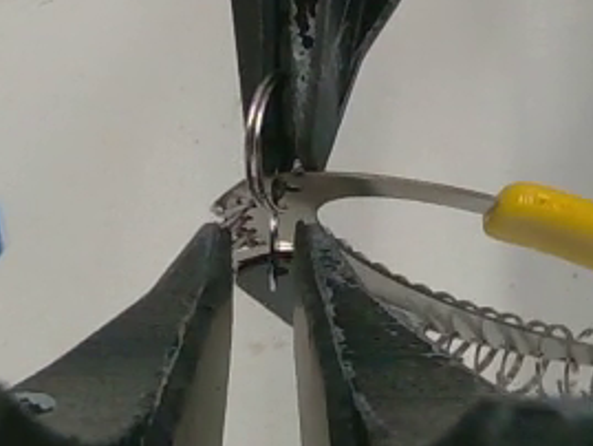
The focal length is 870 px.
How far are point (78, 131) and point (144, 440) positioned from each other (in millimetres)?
534

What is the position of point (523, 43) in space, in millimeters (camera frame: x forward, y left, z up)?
(468, -123, 98)

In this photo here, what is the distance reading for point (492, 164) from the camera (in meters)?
0.449

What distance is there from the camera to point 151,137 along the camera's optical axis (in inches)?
21.37

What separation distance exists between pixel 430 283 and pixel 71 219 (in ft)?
0.774

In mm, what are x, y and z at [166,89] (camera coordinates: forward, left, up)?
(553, 84, 87)

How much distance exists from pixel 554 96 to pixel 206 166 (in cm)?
20.3

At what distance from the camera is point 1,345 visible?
52.8 cm

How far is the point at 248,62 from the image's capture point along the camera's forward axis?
146 mm

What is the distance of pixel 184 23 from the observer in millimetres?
569

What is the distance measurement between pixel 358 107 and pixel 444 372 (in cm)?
41.5

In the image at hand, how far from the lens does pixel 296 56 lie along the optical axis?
143 mm

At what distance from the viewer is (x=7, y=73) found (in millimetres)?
617

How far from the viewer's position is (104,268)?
0.520m

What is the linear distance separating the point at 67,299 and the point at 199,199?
0.100 m

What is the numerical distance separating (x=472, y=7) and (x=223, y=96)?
0.522 feet

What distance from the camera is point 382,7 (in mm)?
171

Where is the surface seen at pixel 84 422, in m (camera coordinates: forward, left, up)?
(0.041, 0.010, -0.009)
